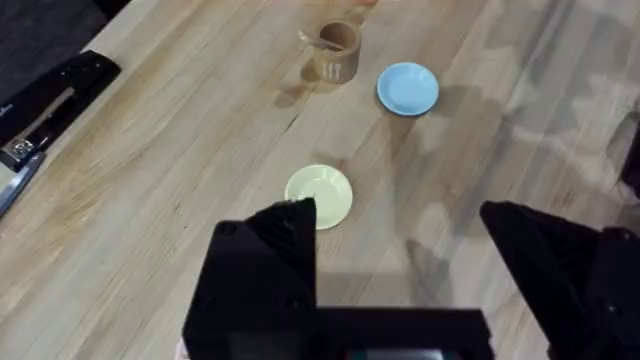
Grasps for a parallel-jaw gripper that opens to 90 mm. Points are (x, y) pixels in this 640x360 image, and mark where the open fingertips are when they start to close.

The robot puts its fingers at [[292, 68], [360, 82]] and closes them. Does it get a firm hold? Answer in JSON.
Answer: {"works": false, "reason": "slips"}

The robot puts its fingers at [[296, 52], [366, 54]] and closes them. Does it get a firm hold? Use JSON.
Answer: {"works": true}

